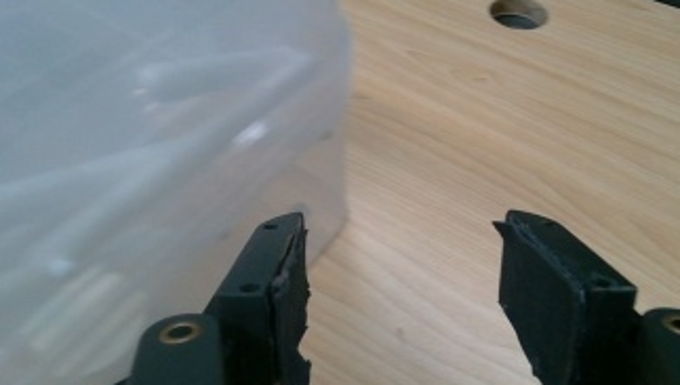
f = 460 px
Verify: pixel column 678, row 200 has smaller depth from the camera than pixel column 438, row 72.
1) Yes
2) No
1) Yes
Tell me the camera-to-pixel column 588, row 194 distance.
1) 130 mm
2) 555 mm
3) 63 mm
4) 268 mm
4) 268 mm
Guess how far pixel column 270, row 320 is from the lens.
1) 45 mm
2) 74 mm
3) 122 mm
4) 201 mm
2) 74 mm
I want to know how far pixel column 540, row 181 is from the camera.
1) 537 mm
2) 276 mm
2) 276 mm
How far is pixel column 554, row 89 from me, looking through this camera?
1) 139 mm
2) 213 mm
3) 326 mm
3) 326 mm
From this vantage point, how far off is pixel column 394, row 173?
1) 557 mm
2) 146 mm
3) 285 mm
3) 285 mm
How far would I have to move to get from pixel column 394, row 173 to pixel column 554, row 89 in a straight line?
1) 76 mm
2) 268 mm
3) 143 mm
3) 143 mm
